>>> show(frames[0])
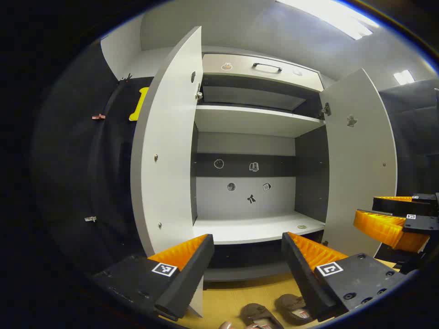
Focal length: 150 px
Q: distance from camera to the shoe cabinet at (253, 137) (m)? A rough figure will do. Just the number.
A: 0.69
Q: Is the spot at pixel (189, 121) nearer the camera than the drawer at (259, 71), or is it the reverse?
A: spot at pixel (189, 121)
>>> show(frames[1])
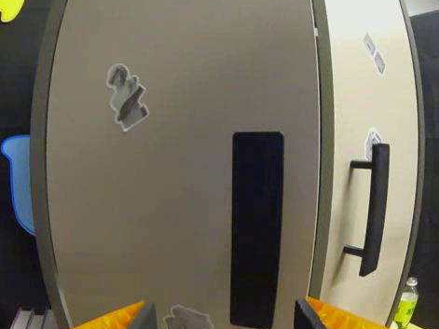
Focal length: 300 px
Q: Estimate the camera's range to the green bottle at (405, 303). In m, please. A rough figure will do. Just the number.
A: 0.59
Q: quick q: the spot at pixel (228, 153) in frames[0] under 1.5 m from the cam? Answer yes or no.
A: Yes
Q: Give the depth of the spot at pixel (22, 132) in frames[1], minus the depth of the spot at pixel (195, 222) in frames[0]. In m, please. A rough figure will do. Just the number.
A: 0.14
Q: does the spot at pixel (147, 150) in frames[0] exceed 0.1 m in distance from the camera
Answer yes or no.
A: Yes
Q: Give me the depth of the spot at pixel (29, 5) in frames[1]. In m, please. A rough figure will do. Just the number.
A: 0.65
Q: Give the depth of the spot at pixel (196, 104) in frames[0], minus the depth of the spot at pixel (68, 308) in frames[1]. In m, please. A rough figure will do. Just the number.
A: 0.15
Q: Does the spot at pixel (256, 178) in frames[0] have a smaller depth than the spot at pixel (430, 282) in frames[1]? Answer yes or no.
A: Yes
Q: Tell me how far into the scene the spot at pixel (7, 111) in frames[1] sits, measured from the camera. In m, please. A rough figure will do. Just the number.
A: 0.66
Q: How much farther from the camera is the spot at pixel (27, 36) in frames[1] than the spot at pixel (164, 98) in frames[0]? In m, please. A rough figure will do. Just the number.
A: 0.49
